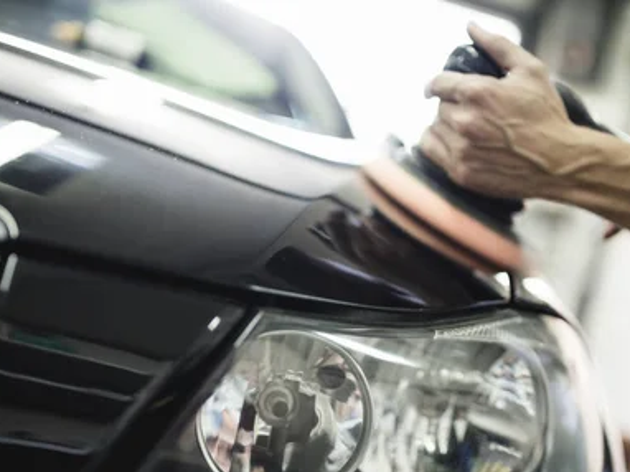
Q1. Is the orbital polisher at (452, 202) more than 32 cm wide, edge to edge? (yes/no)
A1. no

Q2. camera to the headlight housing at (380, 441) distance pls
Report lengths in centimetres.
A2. Approximately 93.1 cm.

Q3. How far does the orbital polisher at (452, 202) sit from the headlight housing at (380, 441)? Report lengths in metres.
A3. Straight line: 0.311 m.

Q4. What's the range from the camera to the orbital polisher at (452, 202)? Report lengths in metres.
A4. Depth: 1.136 m.

